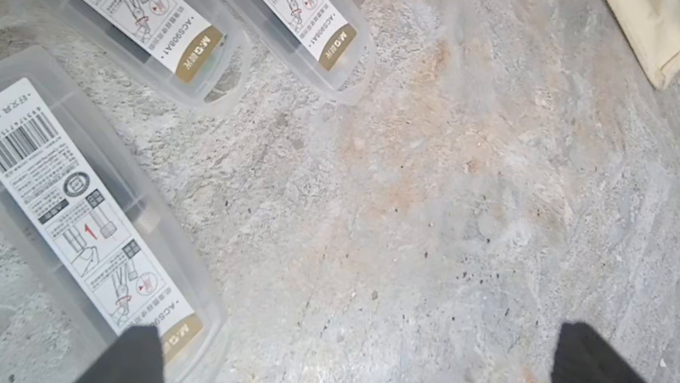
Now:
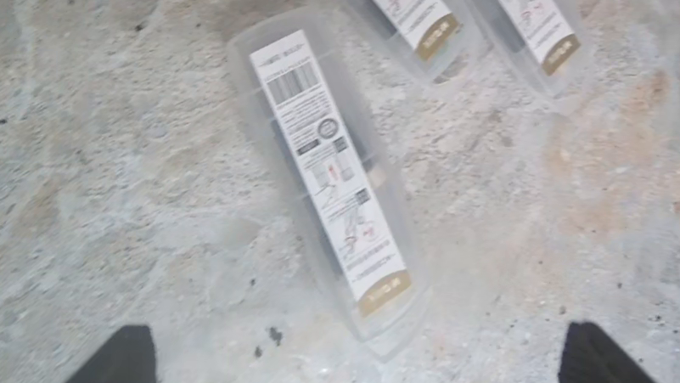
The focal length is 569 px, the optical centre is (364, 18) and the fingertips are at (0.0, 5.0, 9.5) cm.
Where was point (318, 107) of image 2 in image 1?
[60, 162]
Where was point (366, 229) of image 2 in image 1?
[140, 283]
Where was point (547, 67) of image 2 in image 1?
[325, 62]
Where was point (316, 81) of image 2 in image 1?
[53, 133]
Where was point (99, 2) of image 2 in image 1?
out of view
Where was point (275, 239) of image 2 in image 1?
[35, 321]
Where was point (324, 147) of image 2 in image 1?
[75, 206]
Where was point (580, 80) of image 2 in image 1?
[363, 66]
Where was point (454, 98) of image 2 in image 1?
[234, 112]
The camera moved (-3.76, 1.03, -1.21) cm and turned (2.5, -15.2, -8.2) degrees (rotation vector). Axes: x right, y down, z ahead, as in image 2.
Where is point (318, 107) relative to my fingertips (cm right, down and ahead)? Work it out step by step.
Match in image 1: (60, 162)
Lens distortion: small
Corrected for the turn = (60, 162) rotated by (-2.5, 15.2, 8.2) degrees = (214, 142)
Shift in x = 214 − 318 = -104 px
Pixels from centre = 214 − 364 = -150 px
Depth = (focal length × move right − pixels from centre × move ahead) ÷ shift = (569 × (-3.76) − (-150) × (-1.21)) ÷ (-104) = (-2139.44 − 181.5) ÷ (-104) = -2320.94 ÷ (-104) = 22.3 cm
Right of the camera ≈ -1.8 cm
Down from the camera ≈ 3.2 cm
Offset = (right, down, depth) − fingertips = (-1.8, 3.2, 22.3) − (0.0, 5.0, 9.5) = (-1.8, -1.8, 12.8) cm
Is that point where the fingertips would close? no
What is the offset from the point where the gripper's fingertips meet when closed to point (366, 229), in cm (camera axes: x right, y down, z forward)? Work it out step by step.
Match in image 1: (140, 283)
Lens distortion: small
Corrected for the turn = (140, 283) rotated by (-2.5, 15.2, 8.2) degrees = (264, 271)
Shift in x = 264 − 366 = -102 px
Pixels from centre = 264 − 364 = -100 px
Depth = (focal length × move right − pixels from centre × move ahead) ÷ shift = (569 × (-3.76) − (-100) × (-1.21)) ÷ (-102) = (-2139.44 − 121) ÷ (-102) = -2260.44 ÷ (-102) = 22.2 cm
Right of the camera ≈ 0.1 cm
Down from the camera ≈ 7.7 cm
Offset = (right, down, depth) − fingertips = (0.1, 7.7, 22.2) − (0.0, 5.0, 9.5) = (0.1, 2.7, 12.7) cm
Is that point where the fingertips would close? no
